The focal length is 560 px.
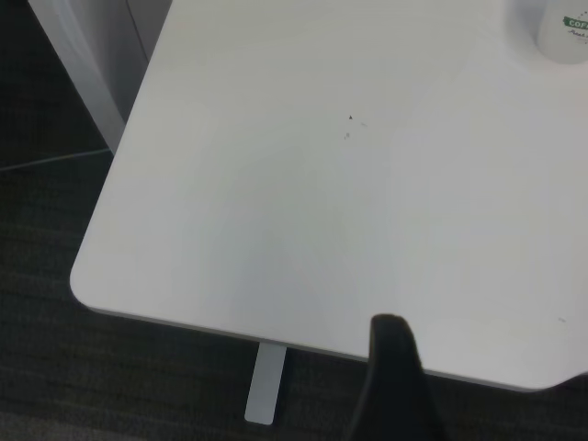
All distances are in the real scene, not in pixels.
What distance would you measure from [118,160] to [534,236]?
0.394 meters

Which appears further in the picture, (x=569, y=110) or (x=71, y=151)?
(x=71, y=151)

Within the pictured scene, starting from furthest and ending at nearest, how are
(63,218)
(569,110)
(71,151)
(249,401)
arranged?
(71,151) > (63,218) > (249,401) > (569,110)

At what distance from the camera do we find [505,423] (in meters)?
1.313

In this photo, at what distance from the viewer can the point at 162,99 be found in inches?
22.73

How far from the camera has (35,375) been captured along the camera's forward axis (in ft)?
4.633

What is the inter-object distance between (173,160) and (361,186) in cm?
18.4

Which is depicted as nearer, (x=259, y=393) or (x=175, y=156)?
(x=175, y=156)

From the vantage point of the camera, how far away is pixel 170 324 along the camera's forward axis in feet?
1.612

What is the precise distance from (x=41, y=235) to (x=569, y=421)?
1426 mm

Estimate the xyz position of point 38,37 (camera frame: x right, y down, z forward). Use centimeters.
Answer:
(-87.4, -63.5, 189.6)

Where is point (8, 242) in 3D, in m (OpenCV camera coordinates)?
(-0.803, 0.042, 1.567)

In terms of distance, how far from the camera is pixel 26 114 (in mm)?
1769

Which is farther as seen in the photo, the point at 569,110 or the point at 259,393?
the point at 259,393

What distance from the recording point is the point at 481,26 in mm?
609

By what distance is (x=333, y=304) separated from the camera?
48.6 cm

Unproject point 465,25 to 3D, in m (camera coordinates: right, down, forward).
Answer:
(0.177, -0.217, 0.610)

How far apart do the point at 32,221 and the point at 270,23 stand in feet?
4.029

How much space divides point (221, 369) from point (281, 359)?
15.1 centimetres

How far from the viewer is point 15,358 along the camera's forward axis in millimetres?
1430

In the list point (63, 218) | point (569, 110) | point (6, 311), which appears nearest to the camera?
point (569, 110)

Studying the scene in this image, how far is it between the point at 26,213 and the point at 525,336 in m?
1.489

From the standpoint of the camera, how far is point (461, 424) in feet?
4.309
